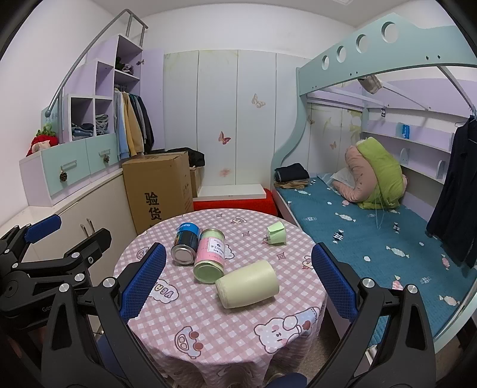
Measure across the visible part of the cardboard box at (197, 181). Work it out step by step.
Real span ≈ 24.7 cm
Edges: (196, 167), (198, 192)
Span in the image = √((198 - 196)² + (192 - 167)²) = 25 px
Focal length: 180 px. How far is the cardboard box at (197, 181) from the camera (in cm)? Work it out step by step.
Distance from the camera = focal length × real span / span in the image = 180 × 24.7 / 25 = 177.8 cm
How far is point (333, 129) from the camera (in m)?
1.794
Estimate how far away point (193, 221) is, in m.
0.643
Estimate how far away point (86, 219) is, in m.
0.743
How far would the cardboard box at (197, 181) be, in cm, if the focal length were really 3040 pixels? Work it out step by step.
Distance from the camera = focal length × real span / span in the image = 3040 × 24.7 / 25 = 3003.5 cm
